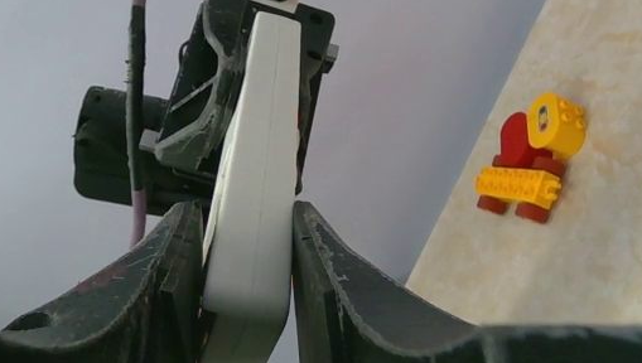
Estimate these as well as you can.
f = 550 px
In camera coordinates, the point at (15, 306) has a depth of 68.7 centimeters.
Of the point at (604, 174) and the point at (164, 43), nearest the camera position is the point at (604, 174).
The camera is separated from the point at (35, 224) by 66.6 centimeters.
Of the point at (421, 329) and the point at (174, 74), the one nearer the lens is the point at (421, 329).
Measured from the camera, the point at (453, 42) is 73.4 centimeters away.
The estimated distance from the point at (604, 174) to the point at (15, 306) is 69.4 centimeters.
